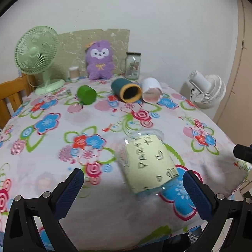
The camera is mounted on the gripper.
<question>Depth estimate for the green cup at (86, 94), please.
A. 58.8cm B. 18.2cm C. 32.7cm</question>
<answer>C.</answer>
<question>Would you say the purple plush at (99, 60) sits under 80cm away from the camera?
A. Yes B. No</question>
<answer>A.</answer>
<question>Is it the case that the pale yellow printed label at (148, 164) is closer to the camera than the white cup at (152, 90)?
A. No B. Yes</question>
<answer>B.</answer>
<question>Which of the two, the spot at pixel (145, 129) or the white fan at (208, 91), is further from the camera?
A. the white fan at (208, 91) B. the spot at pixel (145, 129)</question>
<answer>A.</answer>
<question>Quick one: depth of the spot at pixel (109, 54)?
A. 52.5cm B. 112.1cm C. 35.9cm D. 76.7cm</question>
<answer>A.</answer>
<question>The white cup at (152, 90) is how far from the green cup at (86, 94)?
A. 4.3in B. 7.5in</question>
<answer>B.</answer>
